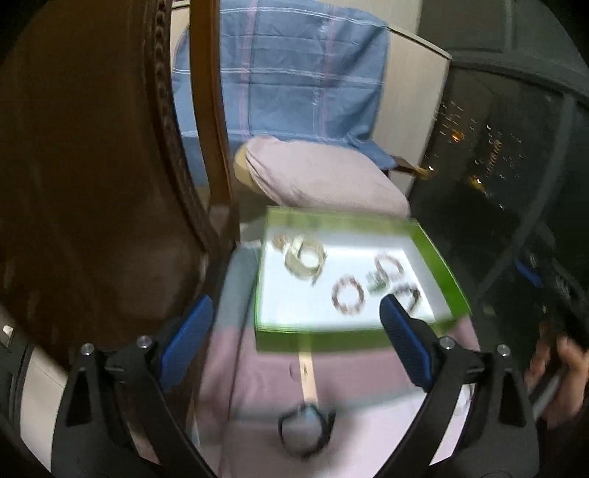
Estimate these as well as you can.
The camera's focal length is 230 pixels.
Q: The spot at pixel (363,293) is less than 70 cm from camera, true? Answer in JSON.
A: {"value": true}
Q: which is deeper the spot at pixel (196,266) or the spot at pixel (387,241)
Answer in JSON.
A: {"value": "spot at pixel (387,241)"}
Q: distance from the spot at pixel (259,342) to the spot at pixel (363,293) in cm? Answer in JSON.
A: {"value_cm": 17.8}
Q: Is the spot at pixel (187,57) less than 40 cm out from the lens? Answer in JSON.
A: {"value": false}
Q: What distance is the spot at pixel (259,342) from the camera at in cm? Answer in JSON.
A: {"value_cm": 21.2}
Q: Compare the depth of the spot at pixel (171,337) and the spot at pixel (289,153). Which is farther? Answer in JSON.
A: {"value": "spot at pixel (289,153)"}
